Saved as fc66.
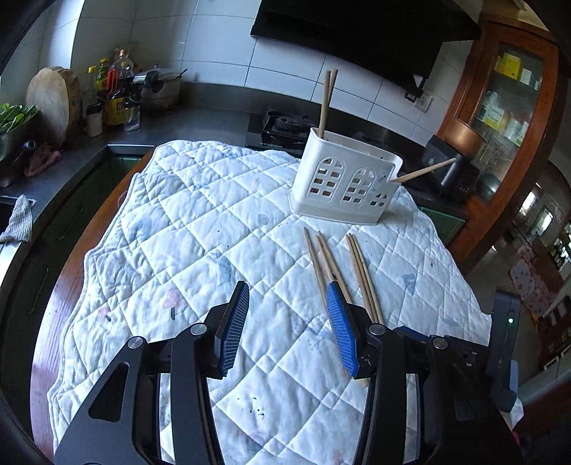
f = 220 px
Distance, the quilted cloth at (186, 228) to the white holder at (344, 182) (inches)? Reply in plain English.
The estimated distance from the white holder at (344, 182) to the quilted cloth at (186, 228) is 10.2 inches.

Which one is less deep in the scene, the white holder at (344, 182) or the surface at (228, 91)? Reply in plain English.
Of the two, the white holder at (344, 182) and the surface at (228, 91), the one nearest the camera is the white holder at (344, 182).

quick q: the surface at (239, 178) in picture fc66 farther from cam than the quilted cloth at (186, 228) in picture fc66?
Yep

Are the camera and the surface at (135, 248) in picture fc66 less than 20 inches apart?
Yep

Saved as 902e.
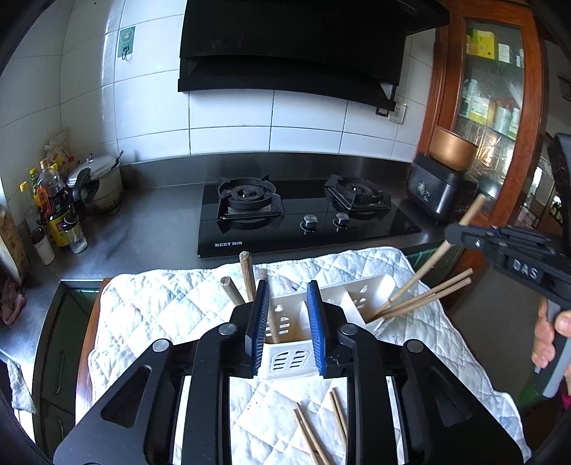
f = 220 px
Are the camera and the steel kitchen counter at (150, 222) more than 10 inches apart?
Yep

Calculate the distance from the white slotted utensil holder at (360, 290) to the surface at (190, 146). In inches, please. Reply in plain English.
The distance of the white slotted utensil holder at (360, 290) from the surface at (190, 146) is about 31.8 inches.

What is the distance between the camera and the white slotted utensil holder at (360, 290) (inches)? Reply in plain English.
The distance from the camera to the white slotted utensil holder at (360, 290) is 11.3 inches.

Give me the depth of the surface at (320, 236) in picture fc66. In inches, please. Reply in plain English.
The estimated depth of the surface at (320, 236) in picture fc66 from the camera is 14.0 inches.

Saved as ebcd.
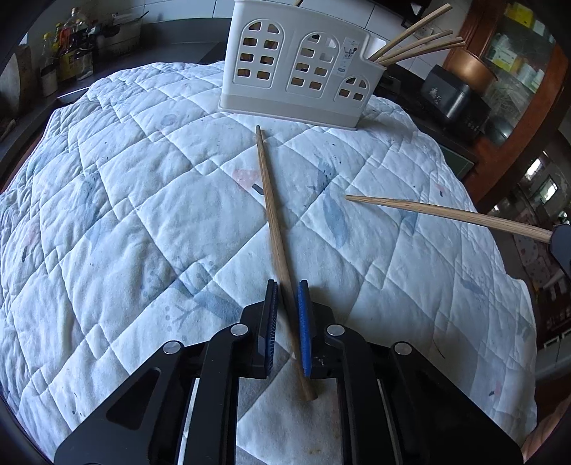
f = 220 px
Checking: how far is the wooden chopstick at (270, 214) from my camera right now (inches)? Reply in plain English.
From the look of it, the wooden chopstick at (270, 214) is 6.0 inches from the camera.

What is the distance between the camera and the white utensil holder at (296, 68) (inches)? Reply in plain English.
The range from the camera to the white utensil holder at (296, 68) is 7.6 inches.

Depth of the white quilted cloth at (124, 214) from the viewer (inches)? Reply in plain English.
The distance between the camera and the white quilted cloth at (124, 214) comes out to 4.9 inches.

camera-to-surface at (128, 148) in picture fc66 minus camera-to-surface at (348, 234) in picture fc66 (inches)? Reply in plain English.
The range offset of the surface at (128, 148) in picture fc66 beyond the surface at (348, 234) in picture fc66 is 3.8 inches.

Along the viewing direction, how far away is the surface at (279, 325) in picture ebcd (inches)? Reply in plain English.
From the look of it, the surface at (279, 325) in picture ebcd is 4.5 inches from the camera.

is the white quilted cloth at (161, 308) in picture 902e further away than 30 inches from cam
Nope

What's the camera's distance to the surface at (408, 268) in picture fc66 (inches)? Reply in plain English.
Seen from the camera, the surface at (408, 268) in picture fc66 lies at a depth of 14.3 inches.

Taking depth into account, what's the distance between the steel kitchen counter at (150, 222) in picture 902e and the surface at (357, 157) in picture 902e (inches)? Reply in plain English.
The distance separating the steel kitchen counter at (150, 222) in picture 902e and the surface at (357, 157) in picture 902e is roughly 36.0 inches.

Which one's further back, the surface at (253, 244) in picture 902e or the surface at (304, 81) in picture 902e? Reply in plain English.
Of the two, the surface at (253, 244) in picture 902e and the surface at (304, 81) in picture 902e, the farther is the surface at (304, 81) in picture 902e.

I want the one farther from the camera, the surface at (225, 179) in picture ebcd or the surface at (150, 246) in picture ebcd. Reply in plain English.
Between the surface at (225, 179) in picture ebcd and the surface at (150, 246) in picture ebcd, the one lying at greater depth is the surface at (225, 179) in picture ebcd.

